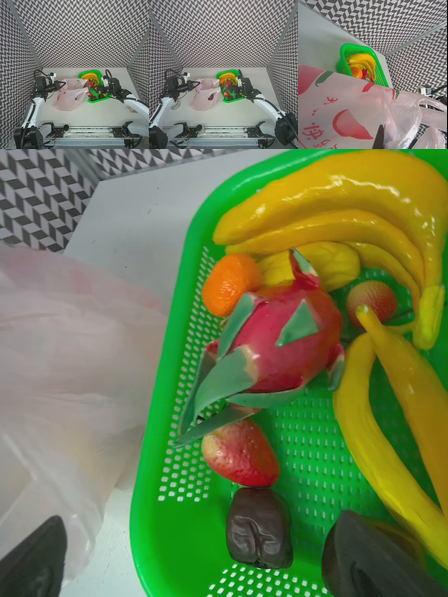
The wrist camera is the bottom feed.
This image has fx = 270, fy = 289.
Give me the width of the dark brown ball near x=259, y=527, please.
1.9 inches

Guess how far the red strawberry near x=240, y=453 is from the lens.
9.1 inches

